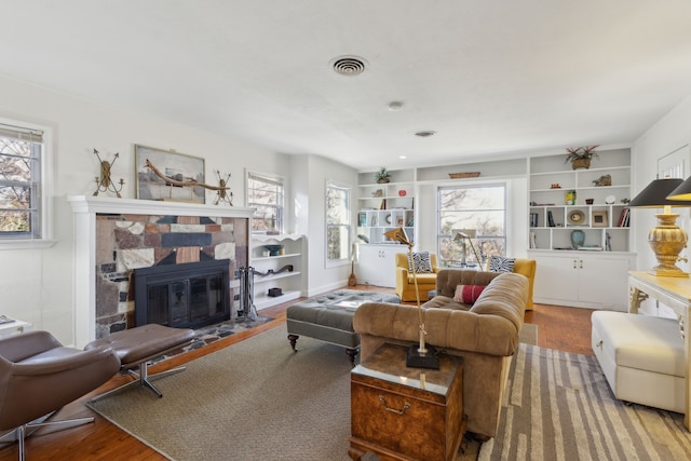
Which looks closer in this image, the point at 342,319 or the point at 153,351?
the point at 153,351

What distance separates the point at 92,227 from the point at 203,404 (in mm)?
1997

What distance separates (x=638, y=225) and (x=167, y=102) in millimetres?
6128

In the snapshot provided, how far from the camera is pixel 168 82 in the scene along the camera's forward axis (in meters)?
2.88

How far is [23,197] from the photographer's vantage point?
2951mm

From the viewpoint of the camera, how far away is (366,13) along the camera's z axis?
193 centimetres

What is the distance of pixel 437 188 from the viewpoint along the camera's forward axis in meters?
6.58

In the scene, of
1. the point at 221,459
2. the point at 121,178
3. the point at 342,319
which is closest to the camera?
the point at 221,459

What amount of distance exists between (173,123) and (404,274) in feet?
12.7

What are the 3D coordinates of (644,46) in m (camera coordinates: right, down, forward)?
(2.04, -1.25, 2.27)

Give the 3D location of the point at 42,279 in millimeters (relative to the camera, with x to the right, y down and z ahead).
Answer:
(-2750, 441, 3018)

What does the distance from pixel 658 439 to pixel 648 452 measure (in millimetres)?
194

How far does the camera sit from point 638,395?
2244 mm

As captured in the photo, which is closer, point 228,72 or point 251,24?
point 251,24

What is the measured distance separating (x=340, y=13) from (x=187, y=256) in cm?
319

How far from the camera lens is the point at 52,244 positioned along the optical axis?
3076mm

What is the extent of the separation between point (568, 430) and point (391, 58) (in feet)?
8.91

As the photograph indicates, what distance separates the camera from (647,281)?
2.68m

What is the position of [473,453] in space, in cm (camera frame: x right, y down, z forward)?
(69, 121, 180)

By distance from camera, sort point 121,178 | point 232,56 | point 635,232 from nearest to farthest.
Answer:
point 232,56 < point 121,178 < point 635,232

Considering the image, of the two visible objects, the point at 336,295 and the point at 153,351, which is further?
the point at 336,295

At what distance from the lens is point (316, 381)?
2674mm

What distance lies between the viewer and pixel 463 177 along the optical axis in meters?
6.17
